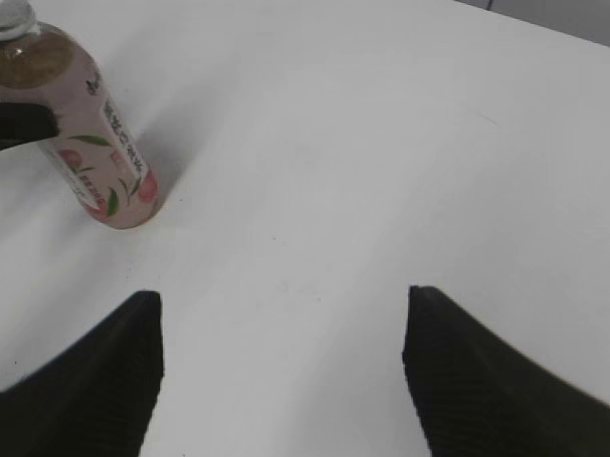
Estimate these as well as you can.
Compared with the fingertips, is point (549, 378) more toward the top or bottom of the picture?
Point (549, 378) is nearer the bottom of the picture than the fingertips.
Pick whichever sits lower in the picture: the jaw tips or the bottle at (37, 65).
In the picture, the jaw tips appear lower than the bottle at (37, 65).
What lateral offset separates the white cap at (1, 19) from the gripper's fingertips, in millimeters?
About 145mm left, I think.
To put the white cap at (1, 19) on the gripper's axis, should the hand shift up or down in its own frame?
Move up.
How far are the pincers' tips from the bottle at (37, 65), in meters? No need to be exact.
The gap is 0.25m.
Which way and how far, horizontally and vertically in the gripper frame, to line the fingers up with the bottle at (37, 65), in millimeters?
Move the gripper 138mm left and 37mm up.
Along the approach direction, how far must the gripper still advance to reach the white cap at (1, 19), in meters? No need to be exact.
It's 0.18m.
